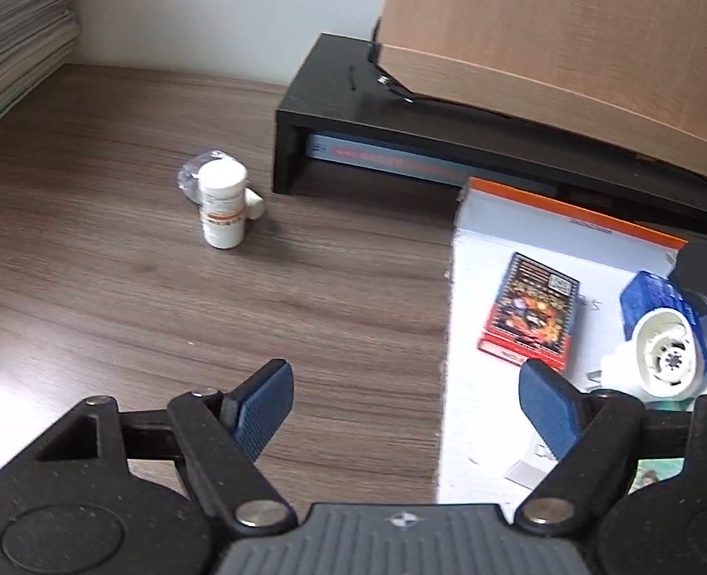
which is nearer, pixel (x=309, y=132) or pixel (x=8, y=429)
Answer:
pixel (x=8, y=429)
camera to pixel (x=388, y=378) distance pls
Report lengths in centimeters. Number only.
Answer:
28.7
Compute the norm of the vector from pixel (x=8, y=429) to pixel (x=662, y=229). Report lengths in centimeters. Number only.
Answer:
54.4
